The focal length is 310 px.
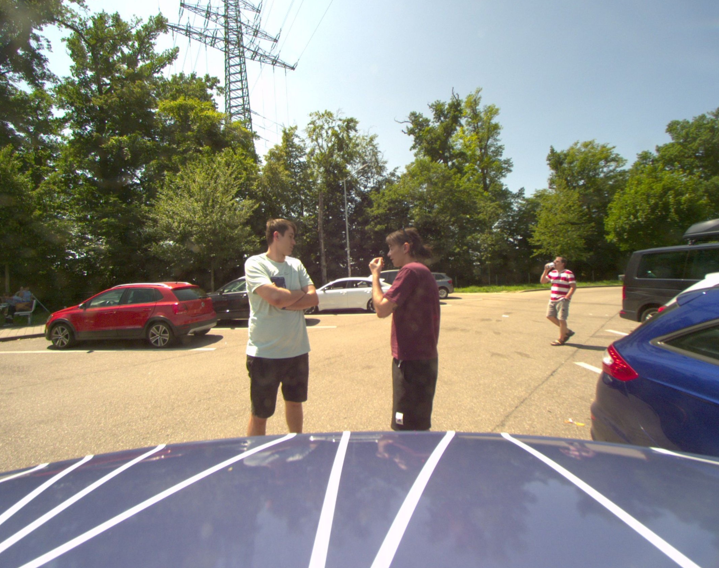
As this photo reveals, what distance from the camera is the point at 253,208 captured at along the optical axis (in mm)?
21699

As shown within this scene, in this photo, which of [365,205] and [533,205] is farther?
[533,205]

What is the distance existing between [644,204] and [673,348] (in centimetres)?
3188

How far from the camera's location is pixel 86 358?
658 centimetres

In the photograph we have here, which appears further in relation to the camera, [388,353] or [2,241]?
[2,241]

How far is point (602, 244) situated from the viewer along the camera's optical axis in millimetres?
39439

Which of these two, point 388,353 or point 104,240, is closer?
point 388,353

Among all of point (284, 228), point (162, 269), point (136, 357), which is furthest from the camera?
point (284, 228)

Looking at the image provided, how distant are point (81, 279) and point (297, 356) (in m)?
23.2

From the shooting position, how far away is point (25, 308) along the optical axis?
10.6 metres

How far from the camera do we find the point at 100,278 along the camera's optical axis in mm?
19112

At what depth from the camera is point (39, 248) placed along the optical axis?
1201 centimetres

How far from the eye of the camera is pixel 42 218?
40.2ft

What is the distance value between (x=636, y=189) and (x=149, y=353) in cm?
3472

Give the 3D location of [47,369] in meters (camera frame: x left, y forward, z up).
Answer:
(6.10, 5.81, -1.67)

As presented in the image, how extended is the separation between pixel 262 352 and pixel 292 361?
21 cm

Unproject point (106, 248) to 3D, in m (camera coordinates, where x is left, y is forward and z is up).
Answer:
(16.76, 19.67, 2.32)

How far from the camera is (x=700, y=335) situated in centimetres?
157

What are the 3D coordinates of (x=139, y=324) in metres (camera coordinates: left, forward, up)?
(4.90, 6.67, -0.89)

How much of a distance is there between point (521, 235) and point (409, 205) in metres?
15.3

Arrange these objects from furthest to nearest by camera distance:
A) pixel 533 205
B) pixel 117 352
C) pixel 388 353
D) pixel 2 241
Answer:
pixel 533 205 > pixel 2 241 > pixel 117 352 > pixel 388 353

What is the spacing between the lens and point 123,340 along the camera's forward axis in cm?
668

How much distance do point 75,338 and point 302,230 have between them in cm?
1844
